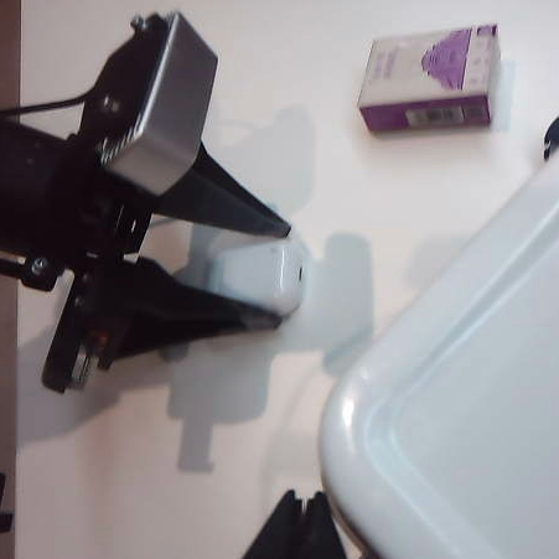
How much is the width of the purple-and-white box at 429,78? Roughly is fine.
8 centimeters
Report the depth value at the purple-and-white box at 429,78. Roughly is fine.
31 centimeters
